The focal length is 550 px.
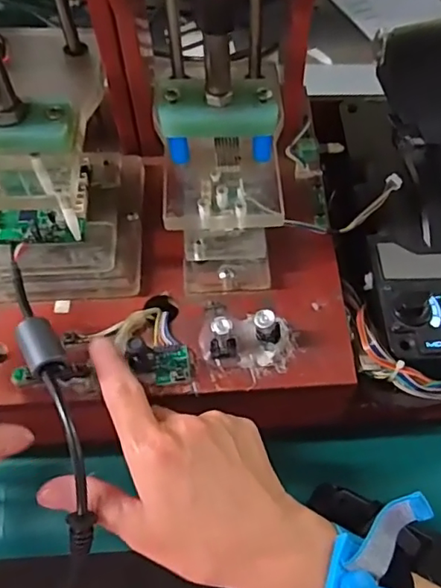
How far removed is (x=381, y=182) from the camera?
37.3 cm

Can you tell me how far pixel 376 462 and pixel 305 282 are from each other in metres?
0.125

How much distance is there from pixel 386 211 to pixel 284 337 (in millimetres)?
124

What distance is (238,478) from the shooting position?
0.801ft

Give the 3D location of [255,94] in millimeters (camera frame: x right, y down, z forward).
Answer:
(20, -101, 287)

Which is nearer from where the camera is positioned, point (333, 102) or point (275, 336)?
point (275, 336)

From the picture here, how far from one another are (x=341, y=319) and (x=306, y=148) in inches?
5.21

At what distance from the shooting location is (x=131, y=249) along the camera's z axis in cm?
33.2

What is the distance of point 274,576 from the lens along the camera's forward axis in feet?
0.757

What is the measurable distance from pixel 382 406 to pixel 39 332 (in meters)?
0.213

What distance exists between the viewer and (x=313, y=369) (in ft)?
0.966

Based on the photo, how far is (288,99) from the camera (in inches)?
13.74

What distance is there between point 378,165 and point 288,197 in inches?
3.00

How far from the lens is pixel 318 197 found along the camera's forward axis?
0.357 m

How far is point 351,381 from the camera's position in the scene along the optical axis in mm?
288

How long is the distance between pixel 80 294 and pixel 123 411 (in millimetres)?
92

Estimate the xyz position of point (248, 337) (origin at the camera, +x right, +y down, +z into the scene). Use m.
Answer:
(0.017, 0.025, 0.300)

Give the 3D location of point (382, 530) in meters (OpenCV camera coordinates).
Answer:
(0.075, 0.109, 0.237)

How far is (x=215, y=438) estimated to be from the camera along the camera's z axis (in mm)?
252
